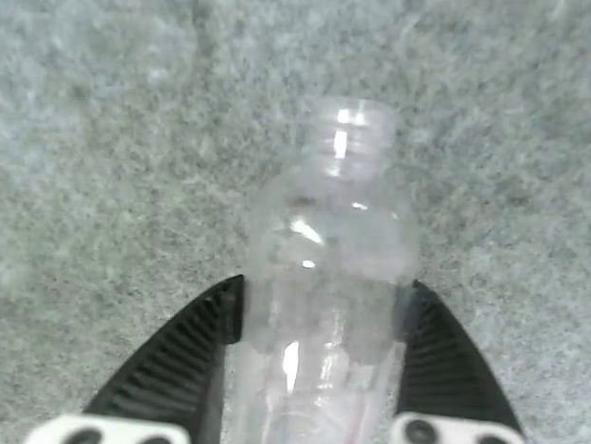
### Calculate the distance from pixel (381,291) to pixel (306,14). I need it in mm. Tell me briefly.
roughly 75 mm

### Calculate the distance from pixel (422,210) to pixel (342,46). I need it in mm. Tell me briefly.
roughly 49 mm

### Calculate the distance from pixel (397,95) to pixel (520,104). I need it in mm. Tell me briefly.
roughly 31 mm

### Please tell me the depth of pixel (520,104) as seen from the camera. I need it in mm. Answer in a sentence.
Its depth is about 107 mm.

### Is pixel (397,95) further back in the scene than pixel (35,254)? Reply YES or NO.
NO

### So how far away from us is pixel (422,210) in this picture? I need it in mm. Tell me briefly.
Estimated at 120 mm.

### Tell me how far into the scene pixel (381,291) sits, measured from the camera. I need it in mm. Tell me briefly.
122 mm.

